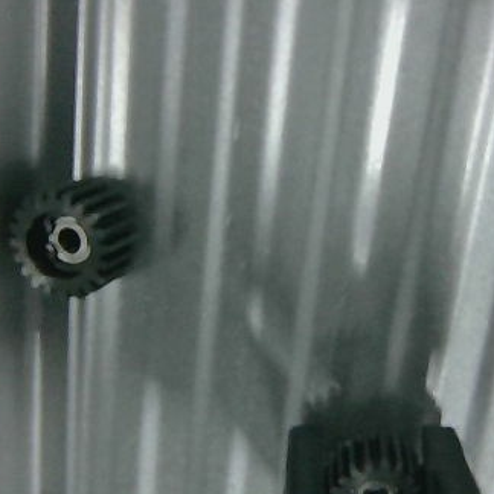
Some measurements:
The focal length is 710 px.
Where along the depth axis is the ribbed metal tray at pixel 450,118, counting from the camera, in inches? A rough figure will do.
It's roughly 5 in from the lens.
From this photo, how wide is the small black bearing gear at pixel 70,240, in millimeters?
I'd estimate 23 mm.
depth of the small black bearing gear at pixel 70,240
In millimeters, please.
Maybe 135 mm.
